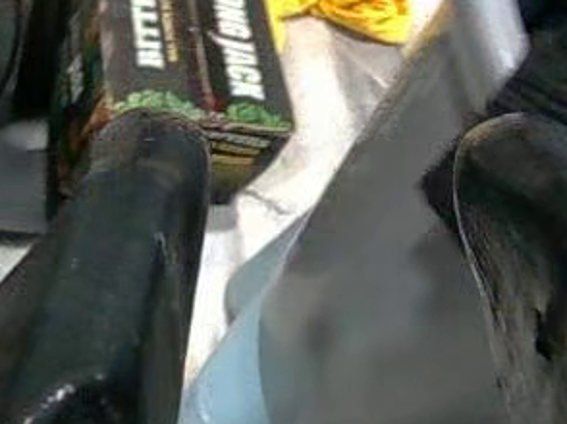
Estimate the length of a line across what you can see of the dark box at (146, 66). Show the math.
Physical span ≈ 23.7 cm
Endpoints: (60, 66), (280, 66)
Span in pixels = 280 - 60 = 220 px
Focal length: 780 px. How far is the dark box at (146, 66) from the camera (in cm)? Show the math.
Distance = focal length × physical span / span in pixels = 780 × 23.7 / 220 = 84.0 cm
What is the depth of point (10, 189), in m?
0.808
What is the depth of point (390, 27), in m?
1.165
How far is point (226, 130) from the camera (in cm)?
77.9
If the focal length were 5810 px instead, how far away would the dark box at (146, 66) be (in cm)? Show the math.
Distance = focal length × physical span / span in pixels = 5810 × 23.7 / 220 = 625.9 cm
